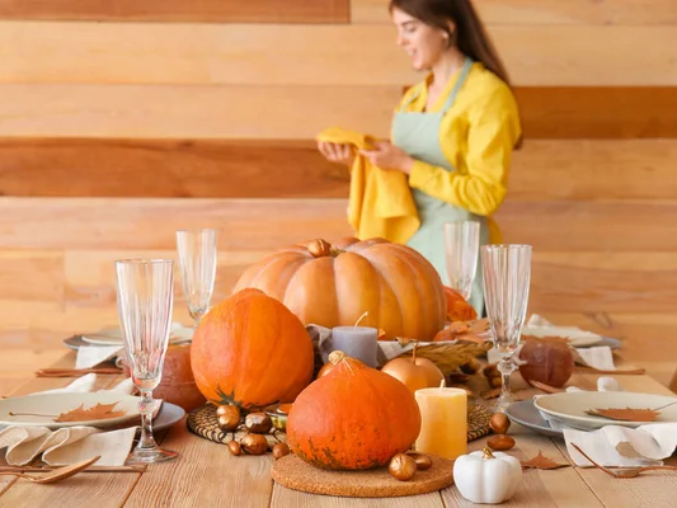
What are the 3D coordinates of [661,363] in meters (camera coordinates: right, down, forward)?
(1.17, 0.40, 3.55)

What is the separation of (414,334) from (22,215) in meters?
2.35

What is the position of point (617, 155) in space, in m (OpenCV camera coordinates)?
(1.01, -0.35, 3.52)

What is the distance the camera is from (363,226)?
9.56 feet

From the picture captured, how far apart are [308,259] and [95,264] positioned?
2.15 metres

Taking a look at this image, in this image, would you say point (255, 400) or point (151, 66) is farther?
point (151, 66)

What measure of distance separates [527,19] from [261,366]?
2.53 meters

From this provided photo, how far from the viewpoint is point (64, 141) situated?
3512 mm

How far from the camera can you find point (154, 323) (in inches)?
42.9

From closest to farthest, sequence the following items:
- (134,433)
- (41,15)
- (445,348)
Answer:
(134,433), (445,348), (41,15)

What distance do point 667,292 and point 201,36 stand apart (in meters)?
1.91

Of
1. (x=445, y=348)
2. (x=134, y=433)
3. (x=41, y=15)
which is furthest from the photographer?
(x=41, y=15)

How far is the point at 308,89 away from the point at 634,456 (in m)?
2.56

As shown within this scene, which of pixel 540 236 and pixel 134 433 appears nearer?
pixel 134 433

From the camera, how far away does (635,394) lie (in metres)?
1.33

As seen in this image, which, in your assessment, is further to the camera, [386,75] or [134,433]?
[386,75]

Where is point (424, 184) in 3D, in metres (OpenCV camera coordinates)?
(0.25, -0.20, 2.84)

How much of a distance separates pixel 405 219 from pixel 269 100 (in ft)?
2.70

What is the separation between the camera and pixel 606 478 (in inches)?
40.7

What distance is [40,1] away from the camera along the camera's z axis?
347cm

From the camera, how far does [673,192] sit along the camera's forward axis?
3.53 metres

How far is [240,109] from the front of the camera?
3487 mm

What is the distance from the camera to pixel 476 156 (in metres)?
2.83
